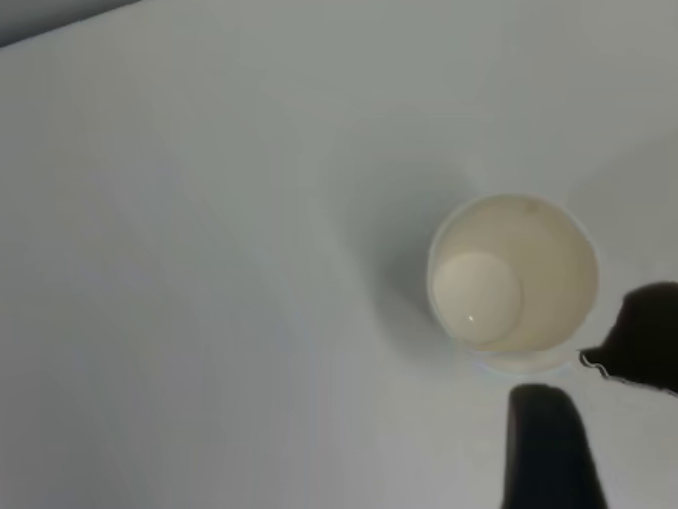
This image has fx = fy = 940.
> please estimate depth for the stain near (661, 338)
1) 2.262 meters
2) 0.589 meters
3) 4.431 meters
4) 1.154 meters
2
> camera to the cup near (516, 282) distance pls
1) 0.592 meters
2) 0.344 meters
1
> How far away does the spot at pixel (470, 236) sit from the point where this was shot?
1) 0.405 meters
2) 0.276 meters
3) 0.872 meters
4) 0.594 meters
4
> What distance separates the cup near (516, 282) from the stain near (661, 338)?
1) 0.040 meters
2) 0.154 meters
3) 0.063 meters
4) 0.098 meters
4
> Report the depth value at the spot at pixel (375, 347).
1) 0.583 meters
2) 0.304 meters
1
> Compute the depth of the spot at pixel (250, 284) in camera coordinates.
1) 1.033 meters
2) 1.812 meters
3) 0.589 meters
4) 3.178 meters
3
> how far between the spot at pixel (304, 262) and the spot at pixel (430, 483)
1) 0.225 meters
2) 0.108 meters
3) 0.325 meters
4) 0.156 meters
4
